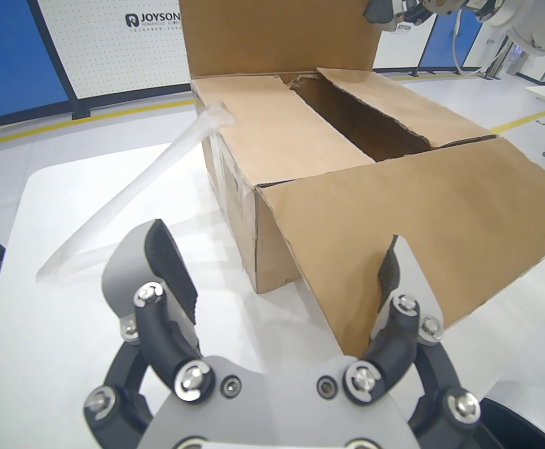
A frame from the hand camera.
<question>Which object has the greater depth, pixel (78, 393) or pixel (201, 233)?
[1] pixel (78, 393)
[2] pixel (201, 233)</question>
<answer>2</answer>
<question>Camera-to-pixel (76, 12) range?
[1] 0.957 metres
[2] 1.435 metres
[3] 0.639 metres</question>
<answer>2</answer>
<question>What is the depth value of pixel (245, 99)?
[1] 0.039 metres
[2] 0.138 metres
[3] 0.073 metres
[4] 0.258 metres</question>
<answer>4</answer>
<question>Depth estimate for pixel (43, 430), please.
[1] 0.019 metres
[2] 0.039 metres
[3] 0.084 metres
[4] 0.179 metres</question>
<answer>4</answer>
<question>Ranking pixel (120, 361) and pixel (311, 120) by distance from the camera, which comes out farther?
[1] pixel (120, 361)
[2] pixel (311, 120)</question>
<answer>2</answer>
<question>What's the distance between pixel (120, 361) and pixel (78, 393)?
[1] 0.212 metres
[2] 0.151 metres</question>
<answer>1</answer>
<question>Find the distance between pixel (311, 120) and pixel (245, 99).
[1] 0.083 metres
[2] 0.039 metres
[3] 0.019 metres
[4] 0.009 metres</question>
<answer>1</answer>
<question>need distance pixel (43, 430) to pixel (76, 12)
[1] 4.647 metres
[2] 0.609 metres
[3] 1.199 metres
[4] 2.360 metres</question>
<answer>4</answer>
